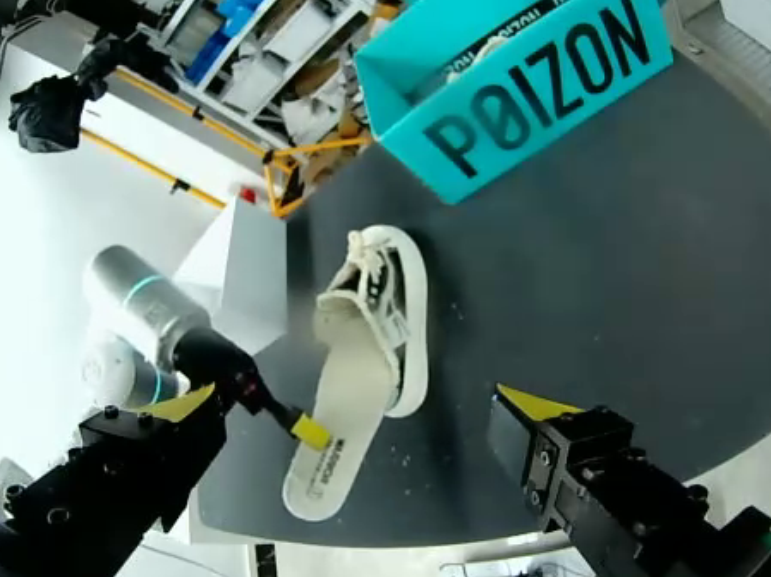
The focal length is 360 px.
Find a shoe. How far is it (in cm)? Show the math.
Location: (388, 297)
Edge pixels: (322, 368), (427, 387)
Size in pixels = √((427 - 322)² + (387 - 368)²) = 107 px
Actual size ≈ 12.2 cm
Distance from the camera = focal length · actual size / size in pixels = 360 · 12.2 / 107 = 41.0 cm
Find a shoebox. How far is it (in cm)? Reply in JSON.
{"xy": [546, 83], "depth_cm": 32.5}
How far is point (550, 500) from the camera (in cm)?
6.5
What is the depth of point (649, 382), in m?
0.229
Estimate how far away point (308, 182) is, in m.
2.514
